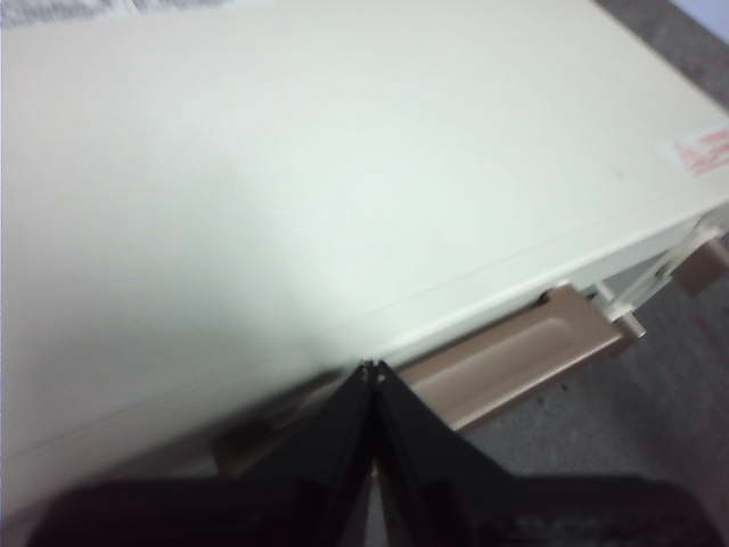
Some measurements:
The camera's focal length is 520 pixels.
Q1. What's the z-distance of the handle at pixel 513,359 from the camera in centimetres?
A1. 16.8 centimetres

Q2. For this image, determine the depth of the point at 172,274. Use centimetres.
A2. 15.8 centimetres

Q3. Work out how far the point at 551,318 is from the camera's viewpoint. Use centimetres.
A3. 18.2 centimetres

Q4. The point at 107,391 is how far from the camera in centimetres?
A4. 13.5 centimetres

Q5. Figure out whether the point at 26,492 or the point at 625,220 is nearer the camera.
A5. the point at 26,492

